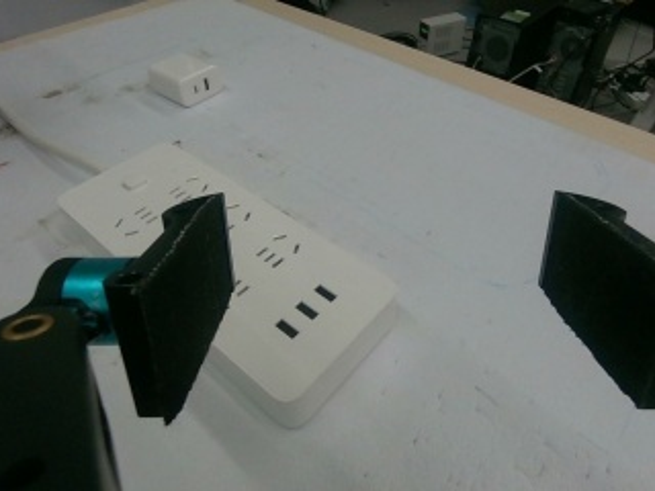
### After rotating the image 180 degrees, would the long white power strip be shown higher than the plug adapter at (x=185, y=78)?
Yes

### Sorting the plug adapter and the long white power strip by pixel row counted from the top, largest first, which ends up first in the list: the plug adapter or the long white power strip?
The long white power strip

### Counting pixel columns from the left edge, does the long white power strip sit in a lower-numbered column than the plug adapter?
No

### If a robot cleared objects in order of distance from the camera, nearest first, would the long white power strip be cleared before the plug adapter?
Yes

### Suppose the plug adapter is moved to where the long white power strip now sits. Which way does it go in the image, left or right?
Right

